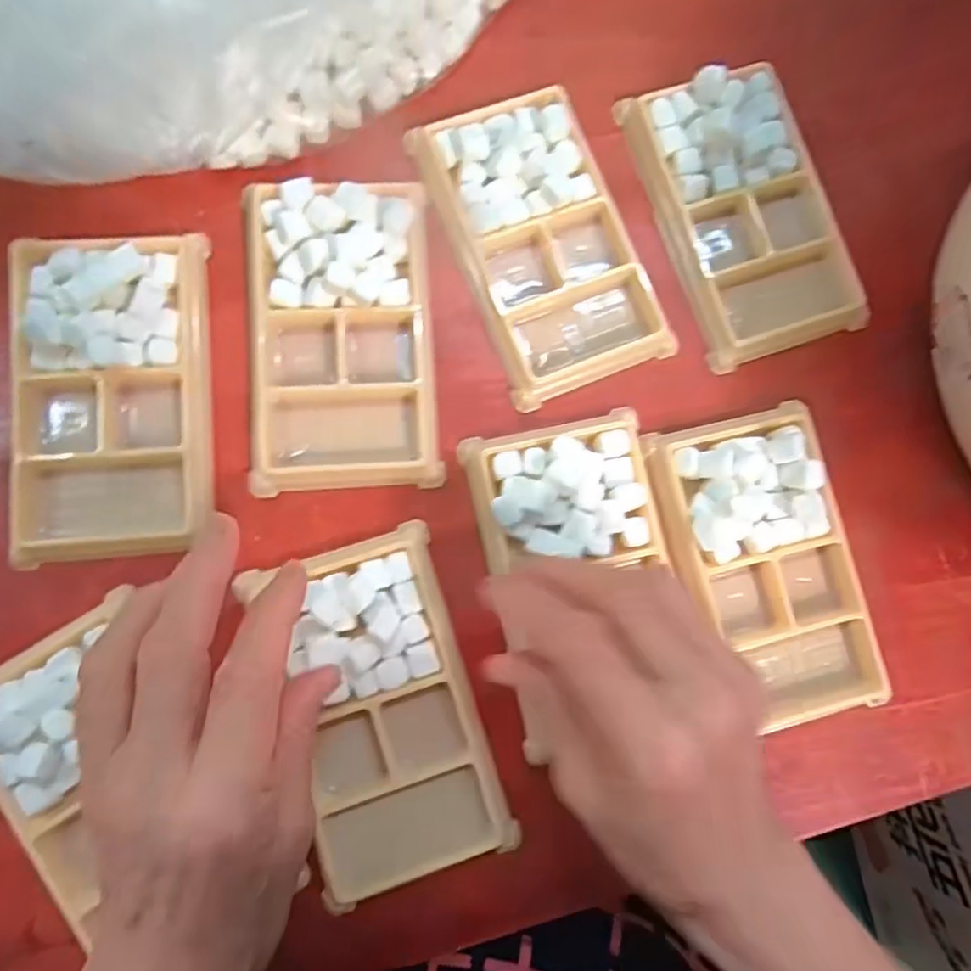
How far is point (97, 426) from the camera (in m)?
0.261
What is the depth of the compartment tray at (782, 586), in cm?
29.0
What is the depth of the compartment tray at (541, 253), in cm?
30.1
